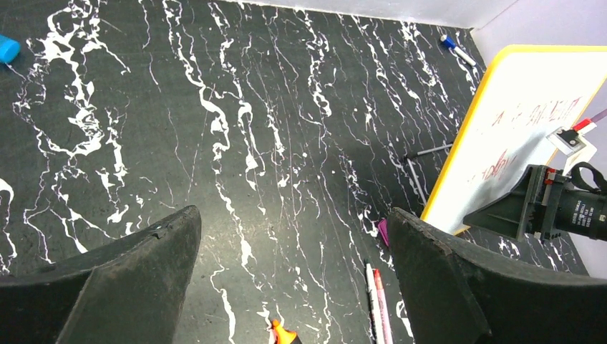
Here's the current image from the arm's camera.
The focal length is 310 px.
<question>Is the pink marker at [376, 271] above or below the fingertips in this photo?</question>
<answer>below</answer>
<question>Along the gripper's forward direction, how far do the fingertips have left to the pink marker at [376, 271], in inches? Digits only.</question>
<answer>3</answer>
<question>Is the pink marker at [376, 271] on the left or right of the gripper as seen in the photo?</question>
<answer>right</answer>
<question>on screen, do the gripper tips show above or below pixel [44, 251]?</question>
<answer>above</answer>
